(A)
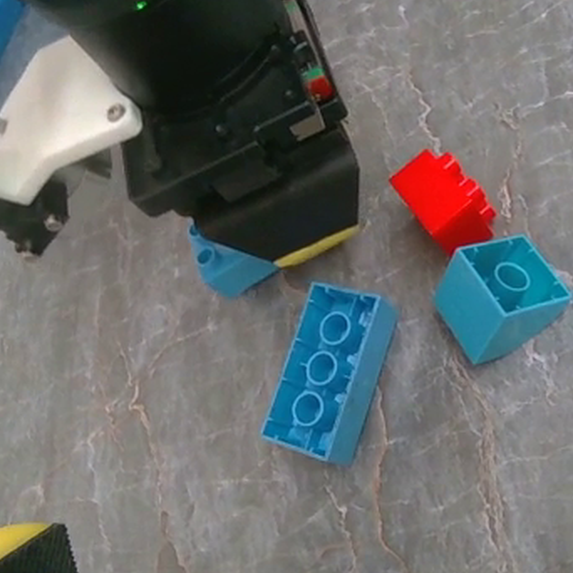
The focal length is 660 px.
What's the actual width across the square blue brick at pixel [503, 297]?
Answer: Roughly 4.3 cm.
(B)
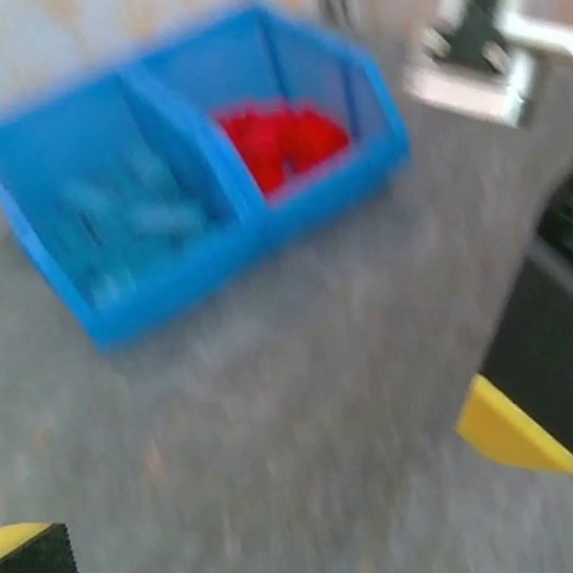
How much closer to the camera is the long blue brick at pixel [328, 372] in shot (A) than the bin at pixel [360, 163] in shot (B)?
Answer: 29.2 cm.
